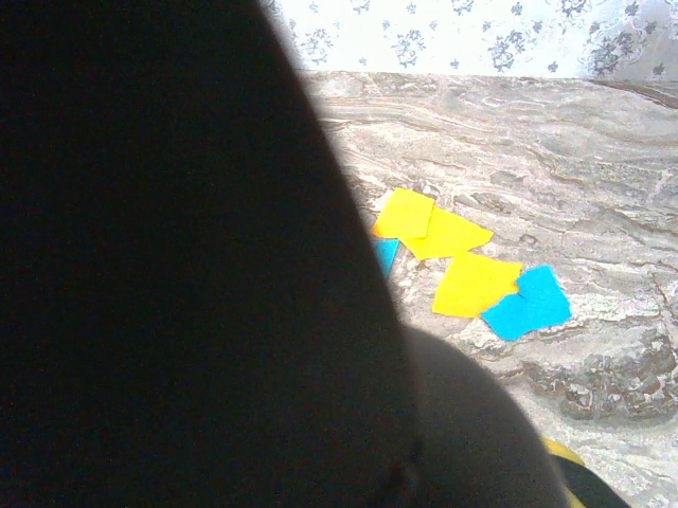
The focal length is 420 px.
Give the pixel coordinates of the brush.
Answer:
(191, 265)

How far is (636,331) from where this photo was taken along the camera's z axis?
303 mm

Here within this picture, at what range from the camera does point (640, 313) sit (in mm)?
312

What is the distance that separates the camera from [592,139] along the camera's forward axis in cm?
43.4

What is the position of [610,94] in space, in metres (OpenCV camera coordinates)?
(0.316, -0.187, 0.479)

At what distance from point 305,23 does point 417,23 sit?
138 millimetres

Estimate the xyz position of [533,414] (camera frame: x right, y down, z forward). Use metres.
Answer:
(0.129, 0.107, 0.274)

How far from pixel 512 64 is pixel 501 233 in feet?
0.864

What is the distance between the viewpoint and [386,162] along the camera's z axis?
43.5cm

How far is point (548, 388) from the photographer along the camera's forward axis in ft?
0.929

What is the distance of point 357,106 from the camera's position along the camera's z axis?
50.0cm

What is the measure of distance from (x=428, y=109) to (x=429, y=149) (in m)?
0.073

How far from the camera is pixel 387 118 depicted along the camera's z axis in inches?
18.94

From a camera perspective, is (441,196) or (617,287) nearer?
(617,287)

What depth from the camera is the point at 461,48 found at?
1.640 feet

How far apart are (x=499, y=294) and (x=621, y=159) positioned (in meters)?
0.219

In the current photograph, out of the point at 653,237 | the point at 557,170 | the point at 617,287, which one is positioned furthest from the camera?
the point at 557,170

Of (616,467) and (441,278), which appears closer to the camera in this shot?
(616,467)
